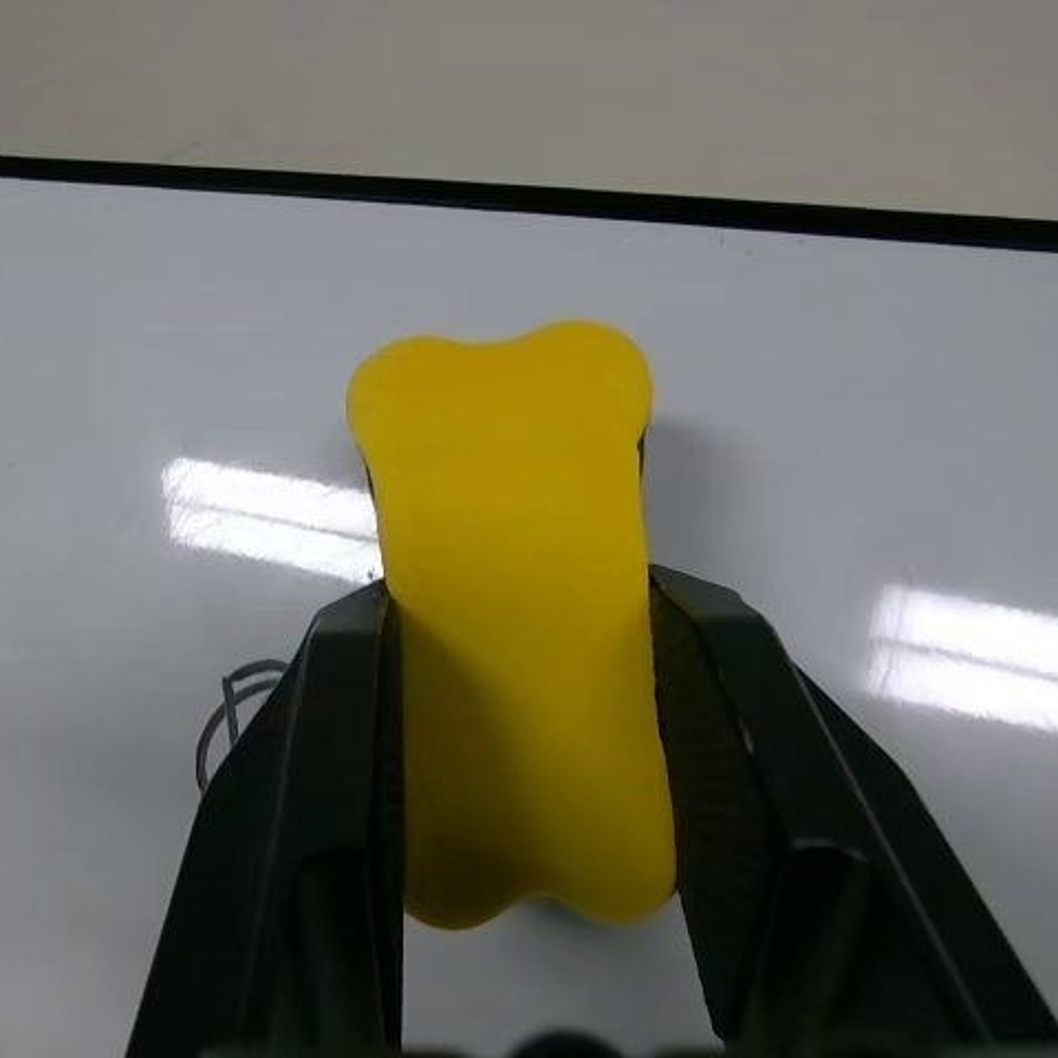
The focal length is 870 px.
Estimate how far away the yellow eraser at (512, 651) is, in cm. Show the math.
Real span ≈ 6.1 cm
Endpoints: (496, 343), (525, 898)
Span in the image = √((525 − 496)² + (898 − 343)²) = 556 px
Distance from the camera = focal length × real span ÷ span in the image = 870 × 6.1 ÷ 556 = 9.5 cm
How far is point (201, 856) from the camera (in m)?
0.06
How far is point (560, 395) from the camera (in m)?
0.10
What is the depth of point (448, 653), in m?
0.09
